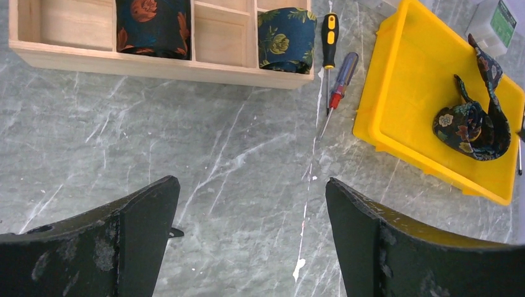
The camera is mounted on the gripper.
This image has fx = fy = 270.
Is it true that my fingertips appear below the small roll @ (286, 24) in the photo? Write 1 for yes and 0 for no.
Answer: 1.
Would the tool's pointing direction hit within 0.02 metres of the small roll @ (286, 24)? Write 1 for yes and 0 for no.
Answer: 0
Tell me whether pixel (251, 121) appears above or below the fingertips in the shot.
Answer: In the shot, pixel (251, 121) is above the fingertips.
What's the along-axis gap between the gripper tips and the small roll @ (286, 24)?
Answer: Still 21 centimetres.
